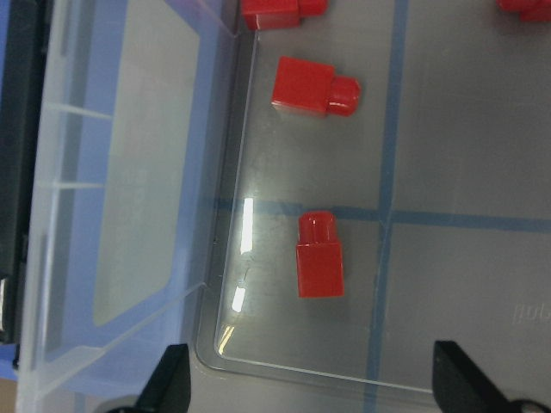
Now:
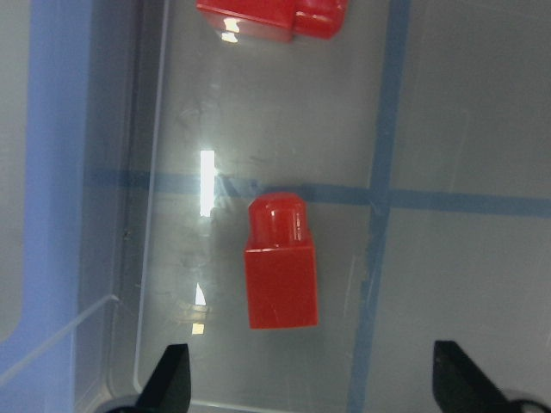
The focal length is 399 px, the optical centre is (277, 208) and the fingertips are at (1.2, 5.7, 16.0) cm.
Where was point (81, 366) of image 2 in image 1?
[184, 327]
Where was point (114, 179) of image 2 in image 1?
[211, 203]
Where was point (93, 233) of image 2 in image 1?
[199, 237]
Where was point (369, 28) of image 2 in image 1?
[374, 108]
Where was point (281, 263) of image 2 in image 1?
[319, 253]
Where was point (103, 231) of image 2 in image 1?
[204, 236]
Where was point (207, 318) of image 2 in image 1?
[267, 297]
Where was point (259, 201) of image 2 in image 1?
[305, 215]
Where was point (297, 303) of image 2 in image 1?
[329, 280]
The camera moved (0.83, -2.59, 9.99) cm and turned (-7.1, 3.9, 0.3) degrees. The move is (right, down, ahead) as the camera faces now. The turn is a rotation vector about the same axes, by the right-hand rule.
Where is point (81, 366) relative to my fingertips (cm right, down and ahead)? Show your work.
Same point in image 1: (184, 327)
Lens distortion: small
With the camera's turn undone = (184, 327) rotated by (7.1, -3.9, -0.3) degrees = (158, 277)
Disparity in y = 277 - 366 = -89 px
Pixels from centre = 277 - 208 = 69 px
Depth = (focal length · move down - pixels from centre · move ahead) / disparity = (399 · (-2.59) - 69 · 9.99) / (-89) = (-1033.41 - 689.31) / (-89) = -1722.72 / (-89) = 19.4 cm
Right of the camera = (x - centre x) · depth / focal length = (81 - 277) · 19.4 / 399 = -9.5 cm
Down from the camera = (y - centre y) · depth / focal length = (366 - 208) · 19.4 / 399 = 7.7 cm
Offset = (right, down, depth) - fingertips = (-9.5, 7.7, 19.4) - (1.2, 5.7, 16.0) = (-10.7, 2.0, 3.4) cm
Is that point where the fingertips would close? no
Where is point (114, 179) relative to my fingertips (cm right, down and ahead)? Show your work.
Same point in image 1: (211, 203)
Lens distortion: small
With the camera's turn undone = (211, 203) rotated by (7.1, -3.9, -0.3) degrees = (182, 153)
Disparity in x = 182 - 114 = 68 px
Pixels from centre = 182 - 277 = -95 px
Depth = (focal length · move right - pixels from centre · move ahead) / disparity = (399 · 0.83 - (-95) · 9.99) / 68 = (331.17 - (-949.05)) / 68 = 1280.22 / 68 = 18.8 cm
Right of the camera = (x - centre x) · depth / focal length = (114 - 277) · 18.8 / 399 = -7.7 cm
Down from the camera = (y - centre y) · depth / focal length = (179 - 208) · 18.8 / 399 = -1.4 cm
Offset = (right, down, depth) - fingertips = (-7.7, -1.4, 18.8) - (1.2, 5.7, 16.0) = (-8.9, -7.1, 2.8) cm
Is that point where the fingertips would close? no
